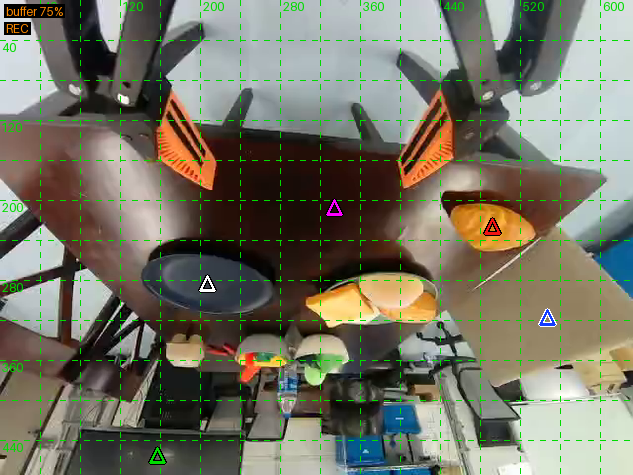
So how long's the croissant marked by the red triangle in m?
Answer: 0.11
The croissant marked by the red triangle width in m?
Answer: 0.07
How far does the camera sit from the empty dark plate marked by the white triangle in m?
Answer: 0.49
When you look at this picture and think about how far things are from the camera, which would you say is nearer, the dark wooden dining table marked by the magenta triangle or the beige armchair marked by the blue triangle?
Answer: dark wooden dining table
